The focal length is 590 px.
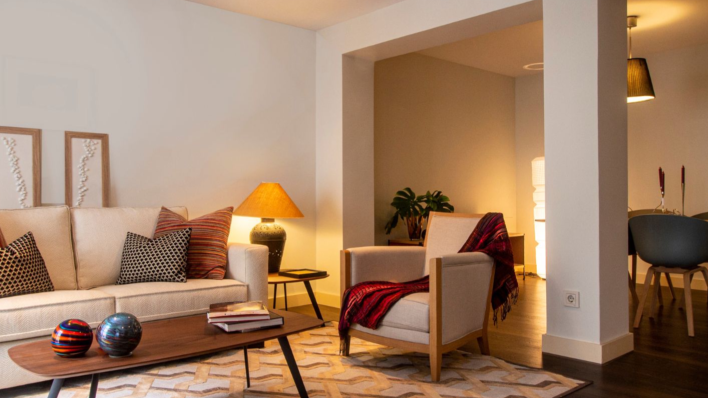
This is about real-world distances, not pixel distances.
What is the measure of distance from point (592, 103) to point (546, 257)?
95cm

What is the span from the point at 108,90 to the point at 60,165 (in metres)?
0.63

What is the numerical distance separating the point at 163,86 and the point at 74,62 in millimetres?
642

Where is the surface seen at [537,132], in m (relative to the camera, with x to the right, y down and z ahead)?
(2.36, -0.87, 7.58)

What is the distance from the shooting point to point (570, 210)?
346 centimetres

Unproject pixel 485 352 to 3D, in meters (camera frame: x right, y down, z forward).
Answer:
(0.76, 0.89, 3.43)

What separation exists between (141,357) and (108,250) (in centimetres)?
179

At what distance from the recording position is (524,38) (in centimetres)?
574

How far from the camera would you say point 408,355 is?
348 cm

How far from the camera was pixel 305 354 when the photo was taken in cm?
349

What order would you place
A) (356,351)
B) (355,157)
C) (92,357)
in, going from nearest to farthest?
(92,357), (356,351), (355,157)

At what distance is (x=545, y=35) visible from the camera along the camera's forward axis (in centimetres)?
361

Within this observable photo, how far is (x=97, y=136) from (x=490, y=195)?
4.83 metres

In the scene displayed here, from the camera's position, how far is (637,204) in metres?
6.62

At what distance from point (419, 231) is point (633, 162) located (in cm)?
272

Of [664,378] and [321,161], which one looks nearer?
[664,378]

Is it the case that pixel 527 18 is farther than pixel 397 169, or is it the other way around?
pixel 397 169

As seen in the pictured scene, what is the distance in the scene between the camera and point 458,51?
625 centimetres

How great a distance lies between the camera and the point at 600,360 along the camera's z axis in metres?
3.30

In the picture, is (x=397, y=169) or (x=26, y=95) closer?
(x=26, y=95)

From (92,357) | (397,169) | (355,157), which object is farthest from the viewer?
(397,169)

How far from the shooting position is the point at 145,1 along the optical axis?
4285mm

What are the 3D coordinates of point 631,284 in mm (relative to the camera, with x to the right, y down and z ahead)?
(2439, 749, 5201)
